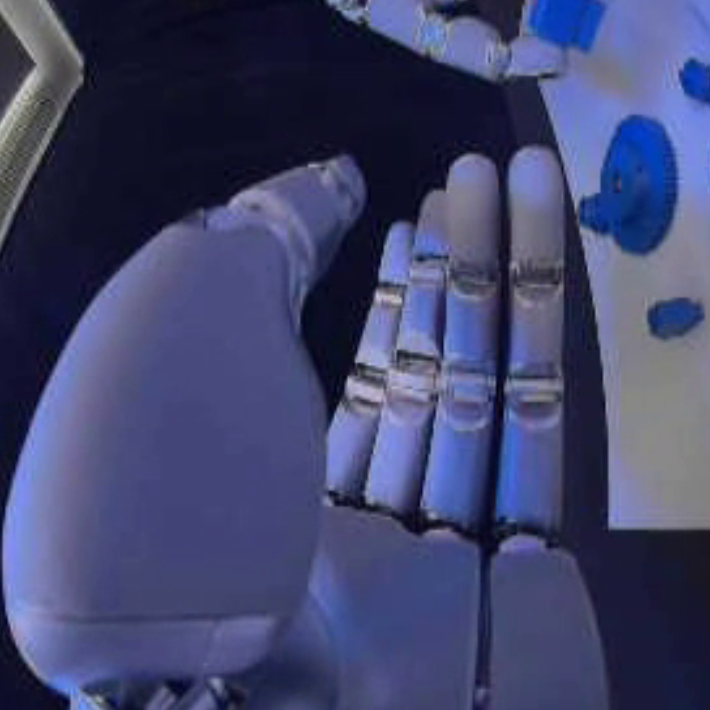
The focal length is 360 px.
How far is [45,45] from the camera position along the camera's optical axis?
966mm

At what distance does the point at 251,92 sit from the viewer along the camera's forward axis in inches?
34.43

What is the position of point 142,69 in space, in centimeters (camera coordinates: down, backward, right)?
(-92.9, -105.4, -84.7)

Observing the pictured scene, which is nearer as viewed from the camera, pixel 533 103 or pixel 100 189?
pixel 533 103

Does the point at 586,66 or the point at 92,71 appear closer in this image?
the point at 586,66

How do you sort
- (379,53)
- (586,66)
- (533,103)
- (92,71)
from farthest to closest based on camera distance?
(92,71)
(379,53)
(533,103)
(586,66)

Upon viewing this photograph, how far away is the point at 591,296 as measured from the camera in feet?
0.783

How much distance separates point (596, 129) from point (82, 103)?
185.7 cm

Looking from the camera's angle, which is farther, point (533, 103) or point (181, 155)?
point (181, 155)

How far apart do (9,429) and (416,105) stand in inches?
54.63

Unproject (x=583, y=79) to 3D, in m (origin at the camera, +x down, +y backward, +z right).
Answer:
(-0.160, -0.211, 0.185)

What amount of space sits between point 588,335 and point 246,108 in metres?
0.957

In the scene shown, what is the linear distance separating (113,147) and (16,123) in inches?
25.00

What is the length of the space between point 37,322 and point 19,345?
10.4cm

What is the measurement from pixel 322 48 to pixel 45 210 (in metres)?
1.136

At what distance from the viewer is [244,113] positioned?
85.9 cm

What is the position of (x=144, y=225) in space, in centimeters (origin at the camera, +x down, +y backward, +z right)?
(-27.8, -82.2, -57.4)

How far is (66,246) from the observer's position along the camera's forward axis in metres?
0.868

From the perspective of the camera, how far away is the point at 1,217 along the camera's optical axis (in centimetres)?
87.7

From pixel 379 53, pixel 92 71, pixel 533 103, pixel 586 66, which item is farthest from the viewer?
pixel 92 71

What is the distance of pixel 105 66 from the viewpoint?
1151mm

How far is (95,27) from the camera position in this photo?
1.065 metres

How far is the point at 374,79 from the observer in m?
0.804
